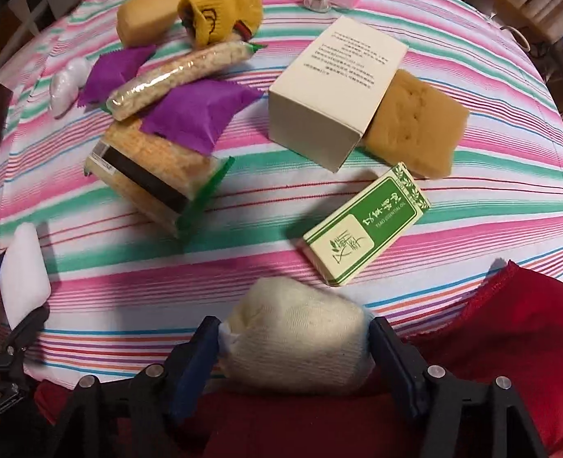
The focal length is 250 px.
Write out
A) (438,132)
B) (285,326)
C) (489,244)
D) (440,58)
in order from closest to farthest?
(285,326) < (438,132) < (489,244) < (440,58)

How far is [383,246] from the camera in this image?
0.118m

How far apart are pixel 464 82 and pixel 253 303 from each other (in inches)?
11.27

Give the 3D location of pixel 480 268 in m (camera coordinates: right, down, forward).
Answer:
(0.154, 0.027, 0.150)

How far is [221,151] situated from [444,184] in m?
0.159

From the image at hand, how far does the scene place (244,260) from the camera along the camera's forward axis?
14.5 cm

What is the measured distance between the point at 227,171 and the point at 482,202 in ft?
0.645

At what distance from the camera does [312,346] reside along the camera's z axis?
100 millimetres

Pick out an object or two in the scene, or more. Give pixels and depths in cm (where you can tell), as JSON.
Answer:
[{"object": "purple packet", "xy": [197, 113], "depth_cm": 12.9}, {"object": "red garment", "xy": [520, 334]}, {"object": "tan sponge", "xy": [418, 125], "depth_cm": 13.1}, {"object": "slim cracker sleeve", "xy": [181, 75], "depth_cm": 12.7}]

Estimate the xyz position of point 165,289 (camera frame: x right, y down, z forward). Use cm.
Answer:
(-7.2, 3.5, 14.1)

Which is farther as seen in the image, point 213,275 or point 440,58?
point 440,58

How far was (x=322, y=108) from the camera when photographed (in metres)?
0.107

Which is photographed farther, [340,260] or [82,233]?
[82,233]

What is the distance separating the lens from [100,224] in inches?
5.74

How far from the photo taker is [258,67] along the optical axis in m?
0.168

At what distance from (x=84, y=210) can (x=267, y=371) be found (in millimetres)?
169

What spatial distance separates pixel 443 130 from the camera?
5.05 inches

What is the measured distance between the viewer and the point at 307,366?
0.098 meters
